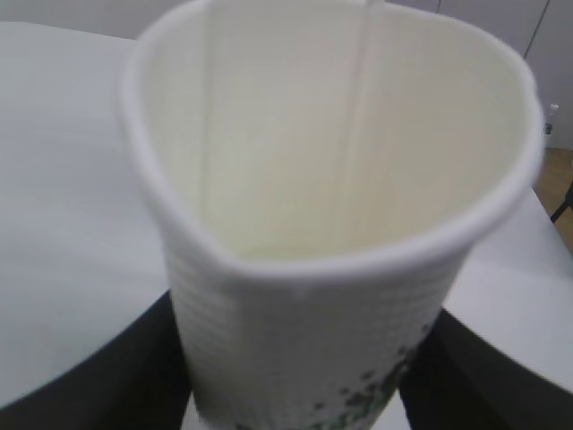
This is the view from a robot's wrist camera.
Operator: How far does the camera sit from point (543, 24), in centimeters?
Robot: 125.4 centimeters
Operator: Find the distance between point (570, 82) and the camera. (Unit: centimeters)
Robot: 128.1 centimeters
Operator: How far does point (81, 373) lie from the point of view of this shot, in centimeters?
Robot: 7.7 centimeters
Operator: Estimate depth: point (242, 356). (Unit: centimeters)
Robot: 6.9 centimeters
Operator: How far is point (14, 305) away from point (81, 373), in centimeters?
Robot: 16.4 centimeters
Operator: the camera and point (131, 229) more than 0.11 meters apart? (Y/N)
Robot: Y
